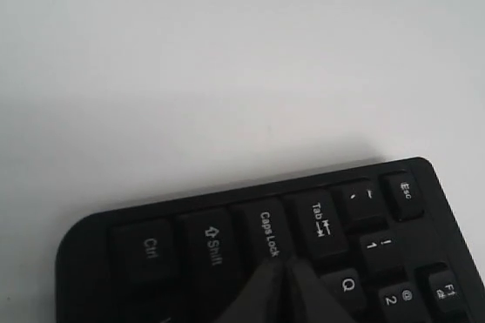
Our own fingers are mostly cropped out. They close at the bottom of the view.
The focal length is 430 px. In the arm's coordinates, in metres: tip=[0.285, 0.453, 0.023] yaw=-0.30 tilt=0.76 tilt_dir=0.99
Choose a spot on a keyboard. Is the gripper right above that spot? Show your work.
Keyboard: at (148, 273)
Where the gripper would land: (254, 319)
Gap right in the image: about -0.038 m
Gap up in the image: about 0.010 m
Image right, in the arm's axes = (cos(yaw), sin(yaw)) = (cos(-0.30), sin(-0.30)) = (0.955, -0.296)
Image up, in the arm's axes = (-sin(yaw), cos(yaw)) = (0.296, 0.955)
Move = gap right * image right + gap up * image up = -0.038 * (0.955, -0.296) + 0.010 * (0.296, 0.955) = (-0.033, 0.021) m
Goal = tip + move = (0.285, 0.453) + (-0.033, 0.021) = (0.252, 0.474) m
Length of the move = sqrt((-0.033)^2 + 0.021^2) = 0.039 m
Lined up (within 0.02 m)? 0.039 >= 0.02, so no
